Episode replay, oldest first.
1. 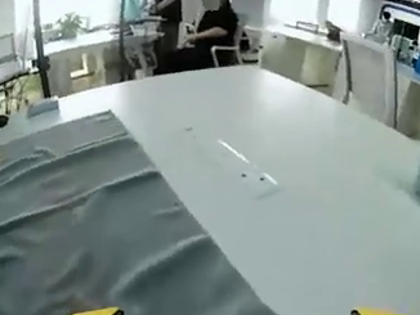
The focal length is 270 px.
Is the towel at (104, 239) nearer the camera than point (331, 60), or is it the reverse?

towel at (104, 239)

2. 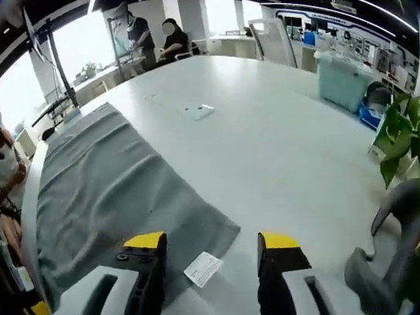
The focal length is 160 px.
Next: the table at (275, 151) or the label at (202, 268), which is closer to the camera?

label

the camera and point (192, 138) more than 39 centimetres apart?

no

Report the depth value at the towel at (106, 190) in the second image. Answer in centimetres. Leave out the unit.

22.1

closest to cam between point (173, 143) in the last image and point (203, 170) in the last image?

point (203, 170) in the last image

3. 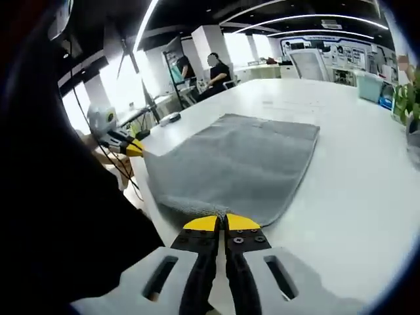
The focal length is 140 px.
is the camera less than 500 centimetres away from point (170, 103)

yes

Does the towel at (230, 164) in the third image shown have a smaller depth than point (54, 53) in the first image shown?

yes

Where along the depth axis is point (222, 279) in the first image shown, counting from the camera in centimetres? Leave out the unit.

29.8

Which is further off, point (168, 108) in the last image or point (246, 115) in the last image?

point (168, 108) in the last image

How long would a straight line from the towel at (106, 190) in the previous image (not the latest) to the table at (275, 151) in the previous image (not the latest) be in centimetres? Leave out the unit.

27.9

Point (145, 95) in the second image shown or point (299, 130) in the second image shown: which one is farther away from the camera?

point (145, 95) in the second image shown

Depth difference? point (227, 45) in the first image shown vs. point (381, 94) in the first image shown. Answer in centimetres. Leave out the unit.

134.7

